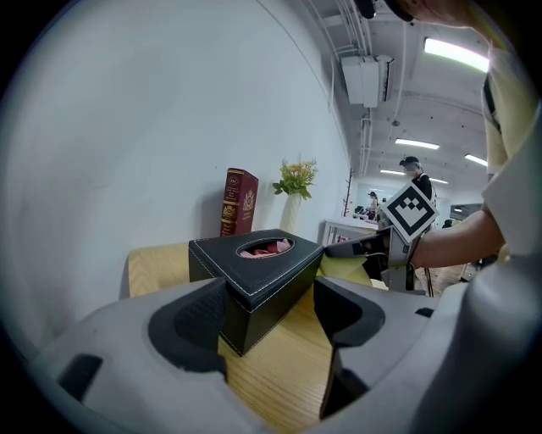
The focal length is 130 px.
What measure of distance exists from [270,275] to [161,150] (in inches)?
14.21

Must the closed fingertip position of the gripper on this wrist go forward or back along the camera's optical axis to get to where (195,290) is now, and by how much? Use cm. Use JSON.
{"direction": "back", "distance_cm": 4.8}

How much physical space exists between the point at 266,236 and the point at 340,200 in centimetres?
266.0

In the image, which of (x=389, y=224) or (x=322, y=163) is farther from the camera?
(x=322, y=163)

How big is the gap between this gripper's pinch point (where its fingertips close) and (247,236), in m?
0.071

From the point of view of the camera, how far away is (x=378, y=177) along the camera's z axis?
12.115 ft

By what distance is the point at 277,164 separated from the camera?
603 millimetres

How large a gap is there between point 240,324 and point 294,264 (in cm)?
8.6

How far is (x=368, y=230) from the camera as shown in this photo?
46.92 inches

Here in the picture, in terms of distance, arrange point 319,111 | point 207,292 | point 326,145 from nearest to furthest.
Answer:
point 207,292 < point 319,111 < point 326,145

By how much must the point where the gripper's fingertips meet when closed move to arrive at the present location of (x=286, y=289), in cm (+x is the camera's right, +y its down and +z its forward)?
(0.9, 2.7, 1.8)

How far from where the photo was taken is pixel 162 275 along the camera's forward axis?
18.0 centimetres

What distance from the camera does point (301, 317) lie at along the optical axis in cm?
16.3

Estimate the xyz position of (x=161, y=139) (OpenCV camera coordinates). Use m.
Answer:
(-0.265, -0.186, 0.224)

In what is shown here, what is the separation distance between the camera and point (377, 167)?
3.590 metres

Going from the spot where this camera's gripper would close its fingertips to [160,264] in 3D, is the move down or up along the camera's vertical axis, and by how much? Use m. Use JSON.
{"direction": "down", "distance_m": 0.045}

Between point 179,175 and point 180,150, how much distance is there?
6.7 cm

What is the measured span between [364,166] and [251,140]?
4756 millimetres

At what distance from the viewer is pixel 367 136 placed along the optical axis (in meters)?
2.421

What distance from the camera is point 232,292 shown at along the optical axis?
100 millimetres

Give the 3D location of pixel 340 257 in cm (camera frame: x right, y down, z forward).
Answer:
(12.6, 7.5, 21.1)

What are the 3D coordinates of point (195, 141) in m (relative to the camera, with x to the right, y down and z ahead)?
(-0.209, -0.208, 0.294)

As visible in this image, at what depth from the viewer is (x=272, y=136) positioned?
0.535 metres

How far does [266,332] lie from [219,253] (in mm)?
114

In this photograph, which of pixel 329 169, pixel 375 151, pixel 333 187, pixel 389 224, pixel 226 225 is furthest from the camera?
pixel 375 151

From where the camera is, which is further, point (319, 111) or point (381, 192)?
point (381, 192)

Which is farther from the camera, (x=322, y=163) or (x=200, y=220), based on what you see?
(x=322, y=163)
